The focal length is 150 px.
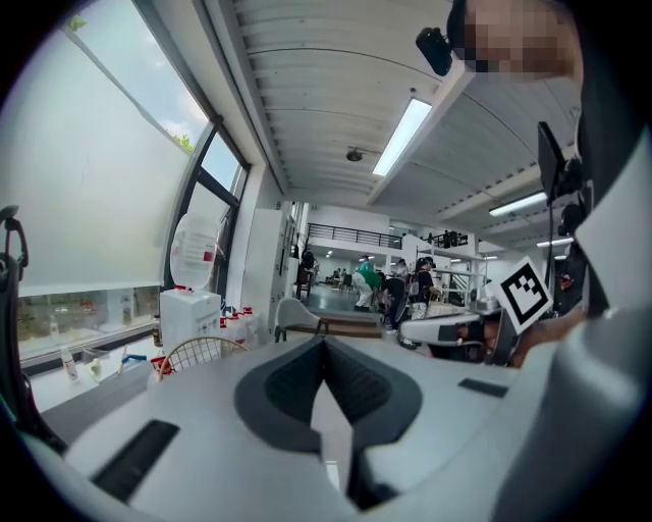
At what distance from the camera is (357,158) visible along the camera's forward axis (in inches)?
64.35

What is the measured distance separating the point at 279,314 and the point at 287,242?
1.414 meters

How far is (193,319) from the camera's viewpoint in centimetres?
65.5

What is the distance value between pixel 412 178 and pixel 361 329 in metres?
2.856

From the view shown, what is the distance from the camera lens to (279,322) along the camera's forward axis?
1238 mm

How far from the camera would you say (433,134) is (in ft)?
4.330

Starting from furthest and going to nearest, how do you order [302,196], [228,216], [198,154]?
[302,196]
[228,216]
[198,154]

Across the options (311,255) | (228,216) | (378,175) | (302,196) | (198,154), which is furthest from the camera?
(311,255)

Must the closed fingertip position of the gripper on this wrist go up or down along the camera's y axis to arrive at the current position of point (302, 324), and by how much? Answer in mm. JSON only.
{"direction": "down", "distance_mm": 567}

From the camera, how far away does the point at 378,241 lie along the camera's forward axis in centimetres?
474.6

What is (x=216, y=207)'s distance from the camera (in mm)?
1576

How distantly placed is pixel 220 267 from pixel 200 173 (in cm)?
118.3

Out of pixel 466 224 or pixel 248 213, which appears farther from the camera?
pixel 466 224

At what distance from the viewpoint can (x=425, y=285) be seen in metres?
1.865

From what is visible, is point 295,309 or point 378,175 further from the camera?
point 378,175

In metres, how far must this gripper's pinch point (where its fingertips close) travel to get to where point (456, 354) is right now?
0.166

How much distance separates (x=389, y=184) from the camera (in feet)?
8.574

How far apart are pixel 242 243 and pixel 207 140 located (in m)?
1.280

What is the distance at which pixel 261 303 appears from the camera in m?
1.876

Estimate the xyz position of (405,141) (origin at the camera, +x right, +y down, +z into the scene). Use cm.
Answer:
(82.9, -126.3, 124.6)

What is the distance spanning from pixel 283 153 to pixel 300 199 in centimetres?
113.8

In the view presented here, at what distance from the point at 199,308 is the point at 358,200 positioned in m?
3.304

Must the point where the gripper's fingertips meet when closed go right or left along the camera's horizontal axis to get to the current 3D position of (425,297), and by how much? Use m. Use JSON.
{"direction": "right", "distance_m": 1.333}

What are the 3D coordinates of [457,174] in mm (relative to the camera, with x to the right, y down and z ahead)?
(2150, -1435, 1849)

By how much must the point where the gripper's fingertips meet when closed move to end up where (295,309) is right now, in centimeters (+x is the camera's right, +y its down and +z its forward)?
(-30.2, 40.6, 134.9)

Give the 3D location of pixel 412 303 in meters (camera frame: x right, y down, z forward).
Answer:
(1.187, 0.561, 1.927)
